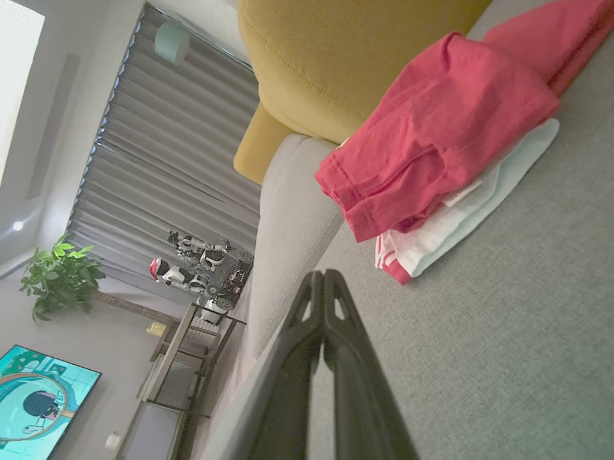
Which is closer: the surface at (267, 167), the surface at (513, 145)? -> The surface at (513, 145).
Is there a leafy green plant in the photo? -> Yes, there is.
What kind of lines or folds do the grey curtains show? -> Long, parallel pleats
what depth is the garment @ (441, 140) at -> 0.20 m.
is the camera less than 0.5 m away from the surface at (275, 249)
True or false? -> False.
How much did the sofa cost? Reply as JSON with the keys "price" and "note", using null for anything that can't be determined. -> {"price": null, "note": "The photo doesn't show what the sofa cost."}
